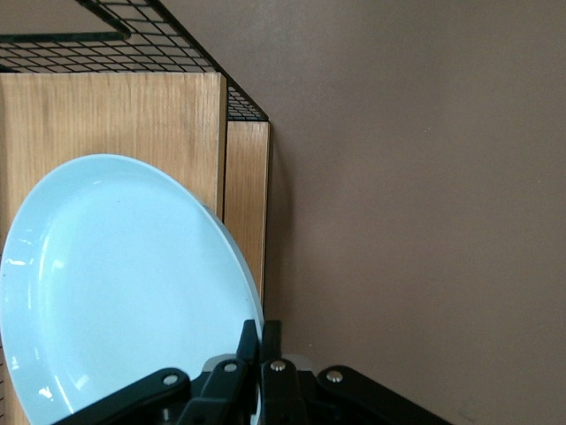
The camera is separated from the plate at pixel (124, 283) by 18.5 cm.
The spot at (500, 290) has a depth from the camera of 33.9 cm.
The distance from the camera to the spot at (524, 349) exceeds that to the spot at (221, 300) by 17.1 cm.
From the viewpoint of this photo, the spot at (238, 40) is 35.6 cm away.
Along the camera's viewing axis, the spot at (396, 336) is 35.7 cm out.
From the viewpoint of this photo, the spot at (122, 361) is 18.9 cm away.
